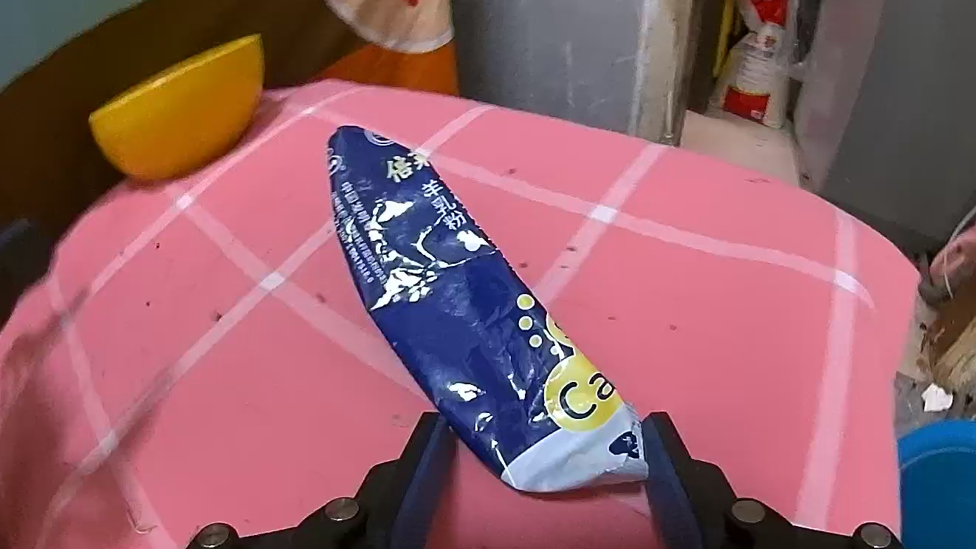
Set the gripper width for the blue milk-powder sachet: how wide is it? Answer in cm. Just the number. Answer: 4.1
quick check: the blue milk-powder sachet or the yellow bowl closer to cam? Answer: blue milk-powder sachet
